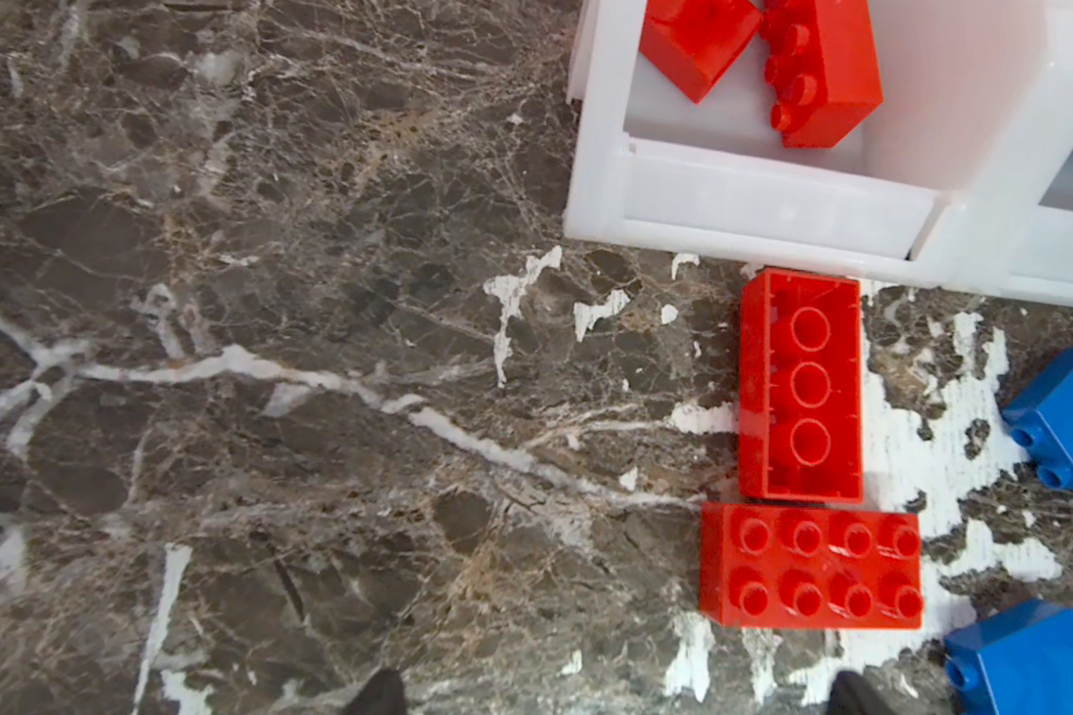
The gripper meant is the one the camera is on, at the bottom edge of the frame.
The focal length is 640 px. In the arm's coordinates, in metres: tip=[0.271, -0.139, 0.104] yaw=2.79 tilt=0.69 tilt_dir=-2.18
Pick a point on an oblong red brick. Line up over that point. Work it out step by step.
Oblong red brick: pixel (802, 385)
Where the gripper would land: (536, 598)
Gap right in the image ≈ 0.080 m
Gap up in the image ≈ 0.059 m
Image right, in the arm's axes = (cos(yaw), sin(yaw)) = (cos(2.79), sin(2.79)) = (-0.939, 0.344)
Image up, in the arm's axes = (-sin(yaw), cos(yaw)) = (-0.344, -0.939)
Move = gap right × image right + gap up × image up = 0.080 × (-0.939, 0.344) + 0.059 × (-0.344, -0.939) = (-0.095, -0.028) m
Goal = tip + move = (0.271, -0.139) + (-0.095, -0.028) = (0.176, -0.167) m
Distance to move = √((-0.095)² + (-0.028)²) = 0.099 m
Lined up to begin with (within 0.02 m)? 0.099 ≥ 0.02, so no
